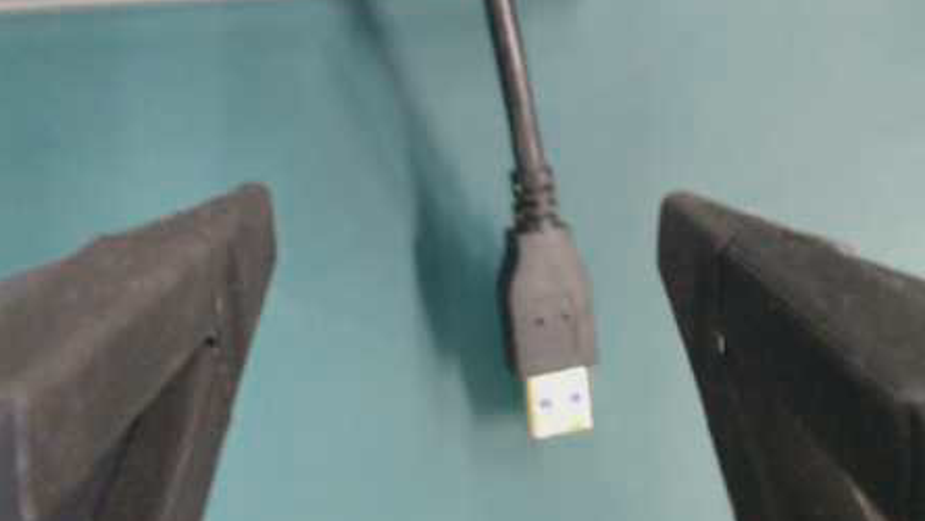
> Width of the plug at column 546, row 284 please.
(A) 17 mm
(B) 33 mm
A
> How far does the plug at column 546, row 284 lie from the point of view of this shot?
(A) 433 mm
(B) 246 mm
B
> How long is the plug at column 546, row 284, measured along its longest visible side?
(A) 42 mm
(B) 74 mm
A
